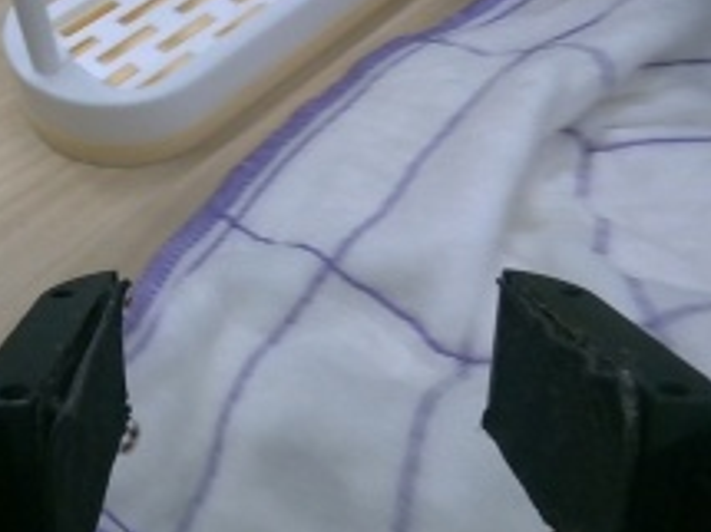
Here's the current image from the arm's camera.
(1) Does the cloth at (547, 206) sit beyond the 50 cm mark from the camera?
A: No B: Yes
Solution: A
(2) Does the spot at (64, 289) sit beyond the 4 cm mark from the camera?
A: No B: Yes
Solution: B
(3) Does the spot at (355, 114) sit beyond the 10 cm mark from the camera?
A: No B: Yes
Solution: B
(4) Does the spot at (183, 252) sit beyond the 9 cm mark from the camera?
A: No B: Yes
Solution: B
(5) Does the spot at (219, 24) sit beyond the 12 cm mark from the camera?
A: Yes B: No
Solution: A
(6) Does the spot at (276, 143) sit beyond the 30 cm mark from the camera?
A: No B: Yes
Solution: A
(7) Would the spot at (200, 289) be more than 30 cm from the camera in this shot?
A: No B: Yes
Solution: A
